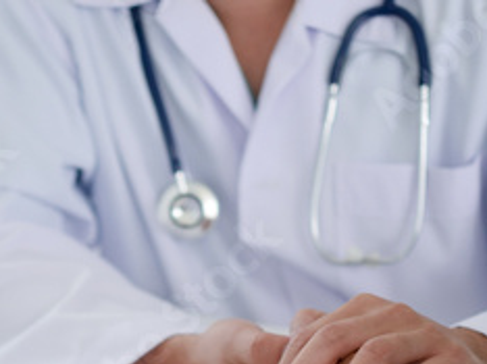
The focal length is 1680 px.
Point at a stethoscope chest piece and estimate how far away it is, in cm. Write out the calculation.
Location: (188, 209)
Endpoints: (167, 190), (209, 227)
Span in pixels = √((209 − 167)² + (227 − 190)²) = 56 px
True span ≈ 4.5 cm
Distance = focal length × true span / span in pixels = 1680 × 4.5 / 56 = 135.0 cm
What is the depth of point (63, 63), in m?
1.37
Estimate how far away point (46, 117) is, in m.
1.36
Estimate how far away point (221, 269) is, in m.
1.39
